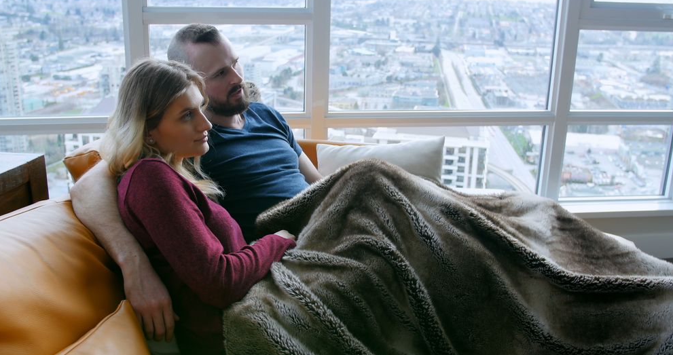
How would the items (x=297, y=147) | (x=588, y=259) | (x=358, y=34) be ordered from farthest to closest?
(x=358, y=34) > (x=297, y=147) > (x=588, y=259)

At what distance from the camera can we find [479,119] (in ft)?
9.59

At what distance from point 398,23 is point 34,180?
6.14 ft

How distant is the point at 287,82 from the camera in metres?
2.72

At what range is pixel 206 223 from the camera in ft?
4.55

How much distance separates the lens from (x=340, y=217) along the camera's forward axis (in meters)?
1.42

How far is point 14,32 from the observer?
2.41 metres

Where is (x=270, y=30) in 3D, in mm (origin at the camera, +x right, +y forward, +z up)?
(-309, 2644, 688)

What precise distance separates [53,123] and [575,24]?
255cm

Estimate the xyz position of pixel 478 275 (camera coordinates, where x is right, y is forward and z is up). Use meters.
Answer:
(0.33, 1.33, -0.23)

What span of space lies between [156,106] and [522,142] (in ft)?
7.22

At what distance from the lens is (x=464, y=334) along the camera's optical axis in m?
1.29

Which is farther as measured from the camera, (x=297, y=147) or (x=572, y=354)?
(x=297, y=147)

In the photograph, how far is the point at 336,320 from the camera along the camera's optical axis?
1187mm

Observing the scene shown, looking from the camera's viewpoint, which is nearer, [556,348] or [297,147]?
[556,348]

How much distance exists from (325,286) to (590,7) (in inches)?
92.8

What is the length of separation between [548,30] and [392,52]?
83 cm

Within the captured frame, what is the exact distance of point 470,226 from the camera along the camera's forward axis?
1405 mm

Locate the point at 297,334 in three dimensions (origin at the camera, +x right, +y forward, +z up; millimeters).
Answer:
(-81, 1169, -324)

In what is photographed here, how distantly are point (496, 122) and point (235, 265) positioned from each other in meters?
2.04

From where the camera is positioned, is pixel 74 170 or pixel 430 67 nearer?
pixel 74 170

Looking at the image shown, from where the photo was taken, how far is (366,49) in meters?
2.81

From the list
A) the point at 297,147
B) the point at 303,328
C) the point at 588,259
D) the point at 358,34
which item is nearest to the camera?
the point at 303,328
